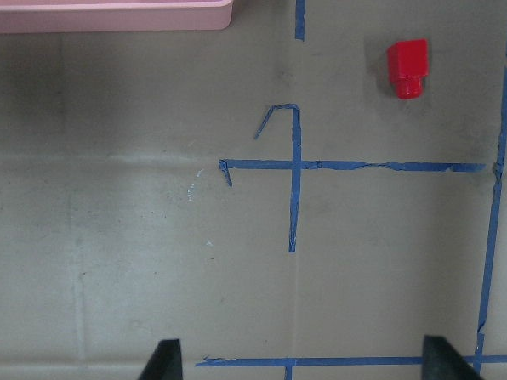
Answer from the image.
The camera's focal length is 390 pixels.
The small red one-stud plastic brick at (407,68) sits 13.4 in from the gripper's fingertips.
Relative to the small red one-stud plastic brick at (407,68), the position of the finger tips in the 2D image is lower.
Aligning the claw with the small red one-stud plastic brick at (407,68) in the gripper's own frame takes 5.0 in right and 6.9 in up.
